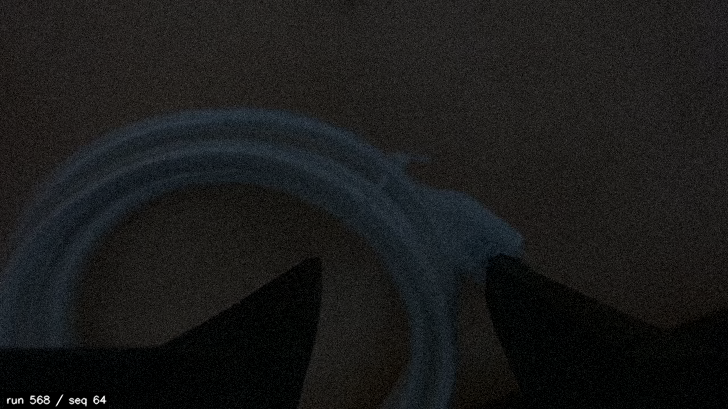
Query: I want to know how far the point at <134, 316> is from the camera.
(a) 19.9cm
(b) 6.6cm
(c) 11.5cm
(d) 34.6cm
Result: (c) 11.5cm
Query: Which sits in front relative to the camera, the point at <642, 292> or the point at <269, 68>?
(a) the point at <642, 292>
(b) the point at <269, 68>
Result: (b) the point at <269, 68>
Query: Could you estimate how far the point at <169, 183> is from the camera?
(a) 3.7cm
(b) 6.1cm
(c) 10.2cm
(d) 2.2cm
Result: (c) 10.2cm
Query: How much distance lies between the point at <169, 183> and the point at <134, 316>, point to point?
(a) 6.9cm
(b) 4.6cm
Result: (b) 4.6cm
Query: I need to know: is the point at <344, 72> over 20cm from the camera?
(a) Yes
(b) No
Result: (b) No
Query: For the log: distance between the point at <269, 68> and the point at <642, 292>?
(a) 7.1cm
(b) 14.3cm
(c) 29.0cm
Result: (b) 14.3cm
